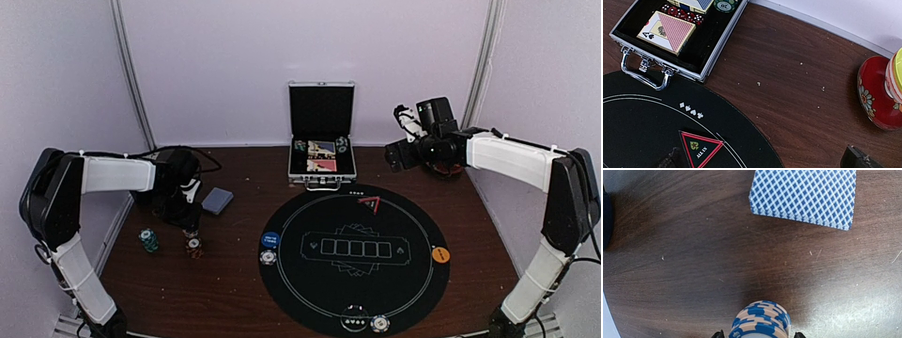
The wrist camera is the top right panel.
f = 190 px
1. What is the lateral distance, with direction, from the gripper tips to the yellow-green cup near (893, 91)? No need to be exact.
right: 23cm
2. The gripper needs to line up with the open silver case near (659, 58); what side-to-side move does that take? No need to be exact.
left: 16cm
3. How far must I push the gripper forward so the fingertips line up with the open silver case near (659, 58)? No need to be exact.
18cm
